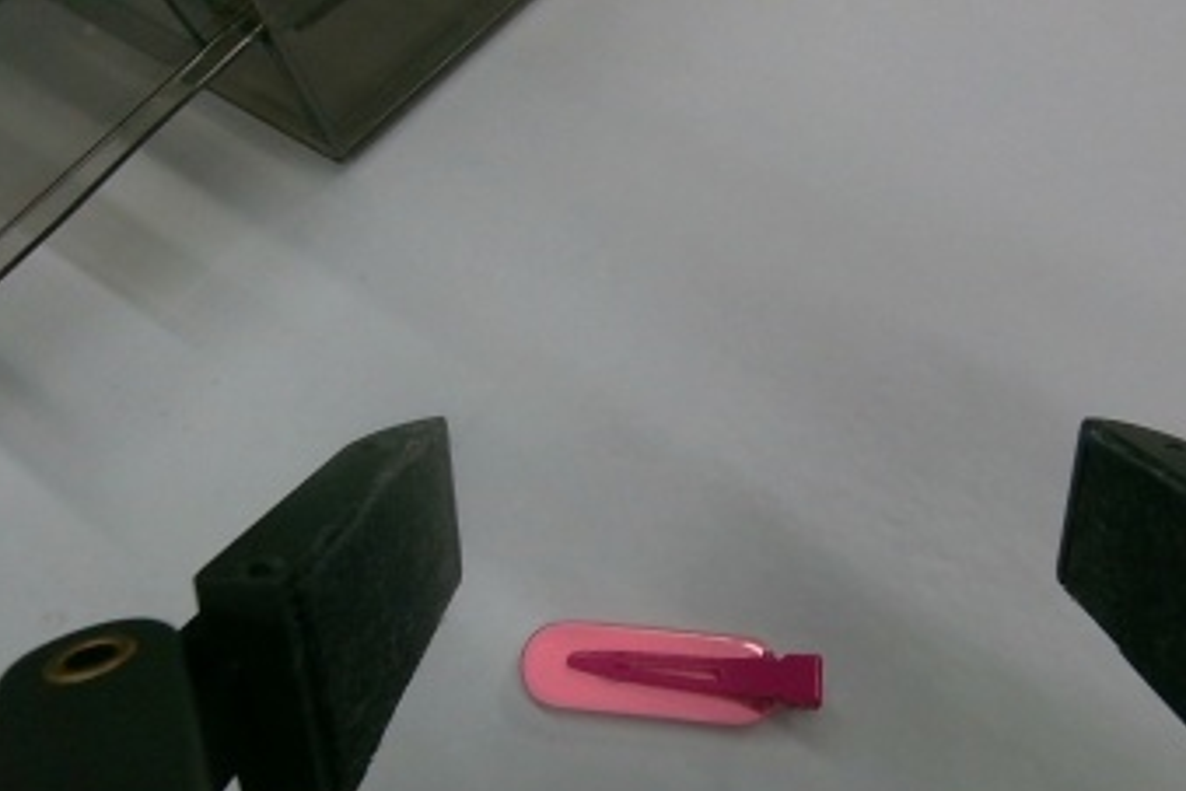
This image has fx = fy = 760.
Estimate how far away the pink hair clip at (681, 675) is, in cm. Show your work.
True size ≈ 5.4 cm
Edge pixels: (522, 660), (822, 689)
Size in the image = √((822 − 522)² + (689 − 660)²) = 301 px
Depth = focal length × true size / size in the image = 760 × 5.4 / 301 = 13.6 cm
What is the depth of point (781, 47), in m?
0.209
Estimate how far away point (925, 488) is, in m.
0.156
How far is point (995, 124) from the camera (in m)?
0.199
